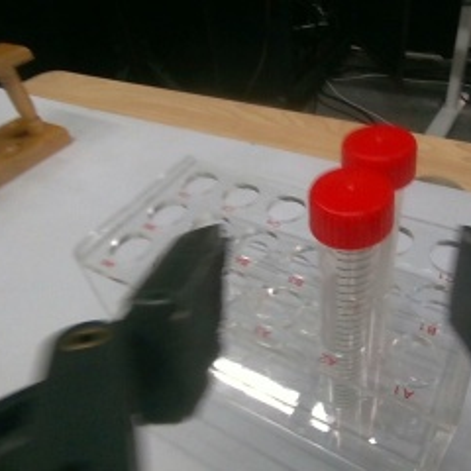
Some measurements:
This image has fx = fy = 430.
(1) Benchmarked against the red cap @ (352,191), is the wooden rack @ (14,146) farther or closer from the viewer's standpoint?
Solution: farther
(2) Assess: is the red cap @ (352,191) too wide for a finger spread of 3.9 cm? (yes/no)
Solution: No.
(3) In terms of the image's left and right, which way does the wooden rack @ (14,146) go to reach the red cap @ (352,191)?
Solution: right
